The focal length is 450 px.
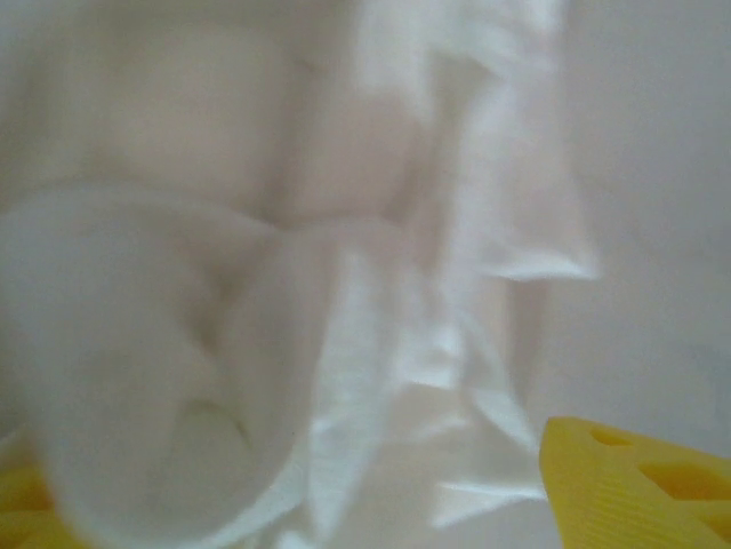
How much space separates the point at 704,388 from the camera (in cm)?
23.3

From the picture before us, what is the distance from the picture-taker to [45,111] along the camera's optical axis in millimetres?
103

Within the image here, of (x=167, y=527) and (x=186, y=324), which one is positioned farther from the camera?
(x=186, y=324)

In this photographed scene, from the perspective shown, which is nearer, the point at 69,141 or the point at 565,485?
the point at 565,485

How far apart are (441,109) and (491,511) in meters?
0.160

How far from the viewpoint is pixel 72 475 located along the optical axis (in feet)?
0.236

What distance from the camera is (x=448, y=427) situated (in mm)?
151

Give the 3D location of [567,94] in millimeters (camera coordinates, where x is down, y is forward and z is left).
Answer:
(-65, 162, -73)

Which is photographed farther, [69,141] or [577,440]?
[69,141]

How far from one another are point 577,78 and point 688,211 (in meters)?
0.089

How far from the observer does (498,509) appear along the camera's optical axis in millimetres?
188

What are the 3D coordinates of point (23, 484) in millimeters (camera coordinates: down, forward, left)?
(32, 67, 52)

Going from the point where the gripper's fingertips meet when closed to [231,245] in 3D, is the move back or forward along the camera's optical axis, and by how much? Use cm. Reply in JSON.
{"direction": "forward", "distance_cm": 2.1}

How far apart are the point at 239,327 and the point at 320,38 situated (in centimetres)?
8.1

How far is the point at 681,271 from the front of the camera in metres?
0.207

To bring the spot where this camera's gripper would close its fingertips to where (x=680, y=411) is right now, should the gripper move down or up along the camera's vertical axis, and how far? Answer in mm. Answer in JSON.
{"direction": "down", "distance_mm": 36}

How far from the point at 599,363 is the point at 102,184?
19.7 cm

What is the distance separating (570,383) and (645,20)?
5.77 inches

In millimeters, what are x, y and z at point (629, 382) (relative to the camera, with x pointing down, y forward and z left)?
(50, 207, -123)

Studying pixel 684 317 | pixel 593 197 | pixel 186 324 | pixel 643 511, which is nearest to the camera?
pixel 643 511

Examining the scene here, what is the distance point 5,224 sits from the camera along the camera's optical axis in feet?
0.319

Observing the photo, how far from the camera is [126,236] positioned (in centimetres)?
10.5

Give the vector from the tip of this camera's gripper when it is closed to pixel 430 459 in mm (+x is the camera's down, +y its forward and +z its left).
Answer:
(28, 59, -20)

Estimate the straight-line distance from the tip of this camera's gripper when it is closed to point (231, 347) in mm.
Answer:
40

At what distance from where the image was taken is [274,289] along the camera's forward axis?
4.38 inches

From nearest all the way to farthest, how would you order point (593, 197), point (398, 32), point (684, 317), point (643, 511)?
1. point (643, 511)
2. point (398, 32)
3. point (593, 197)
4. point (684, 317)

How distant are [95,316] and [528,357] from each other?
0.150m
